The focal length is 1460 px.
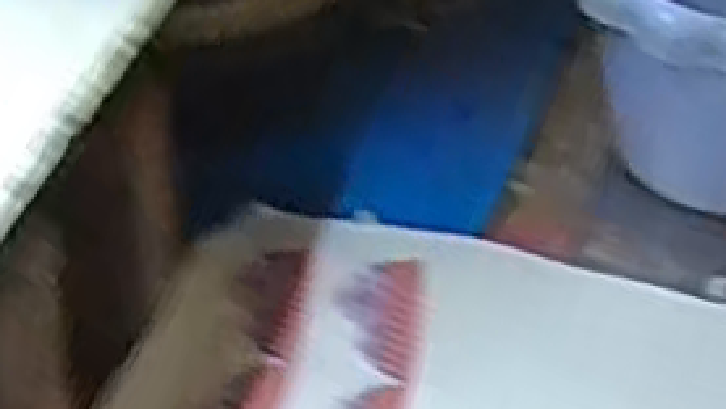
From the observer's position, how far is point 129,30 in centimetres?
49.2

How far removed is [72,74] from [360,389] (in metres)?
0.165

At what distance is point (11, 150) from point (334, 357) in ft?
0.552

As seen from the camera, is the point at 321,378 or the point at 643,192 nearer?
the point at 321,378

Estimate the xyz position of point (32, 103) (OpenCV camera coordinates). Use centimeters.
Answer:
(-10.3, -3.2, 46.5)

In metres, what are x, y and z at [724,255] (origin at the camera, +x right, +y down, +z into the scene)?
(0.154, 0.022, 0.615)

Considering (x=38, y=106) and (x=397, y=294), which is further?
(x=397, y=294)

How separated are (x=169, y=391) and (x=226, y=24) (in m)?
0.165

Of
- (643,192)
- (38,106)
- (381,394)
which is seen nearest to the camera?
(38,106)

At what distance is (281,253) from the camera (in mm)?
614

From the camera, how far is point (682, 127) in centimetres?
59.2

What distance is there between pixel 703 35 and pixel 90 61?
22.4 cm

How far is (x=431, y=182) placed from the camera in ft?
2.189

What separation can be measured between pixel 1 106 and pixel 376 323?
0.181m

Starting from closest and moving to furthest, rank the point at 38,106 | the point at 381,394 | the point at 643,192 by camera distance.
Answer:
the point at 38,106 < the point at 381,394 < the point at 643,192

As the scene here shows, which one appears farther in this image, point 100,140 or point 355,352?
point 355,352

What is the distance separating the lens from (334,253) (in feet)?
1.985

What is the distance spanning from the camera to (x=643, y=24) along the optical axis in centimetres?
56.1

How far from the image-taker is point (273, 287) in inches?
23.56

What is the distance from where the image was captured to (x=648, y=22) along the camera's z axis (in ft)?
1.829

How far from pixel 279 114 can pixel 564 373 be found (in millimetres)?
185

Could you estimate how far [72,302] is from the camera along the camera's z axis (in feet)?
1.603

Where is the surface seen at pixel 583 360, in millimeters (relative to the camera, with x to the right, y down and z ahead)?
(86, 61, 564)
